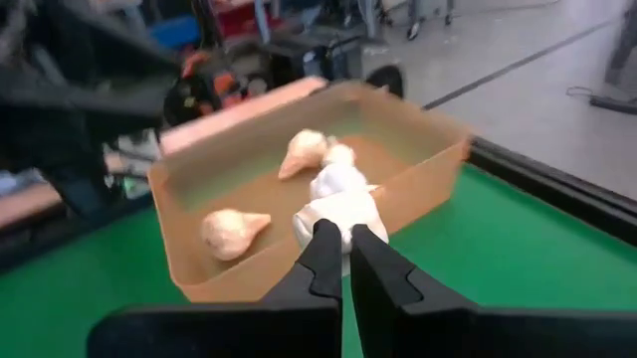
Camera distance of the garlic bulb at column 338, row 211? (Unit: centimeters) 12.8cm
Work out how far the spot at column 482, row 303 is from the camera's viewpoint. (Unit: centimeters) 22.1cm
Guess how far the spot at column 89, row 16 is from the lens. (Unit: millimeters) 177mm
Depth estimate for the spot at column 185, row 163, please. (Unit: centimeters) 34.4cm
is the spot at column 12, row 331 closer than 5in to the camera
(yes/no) no
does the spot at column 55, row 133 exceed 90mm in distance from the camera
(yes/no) yes
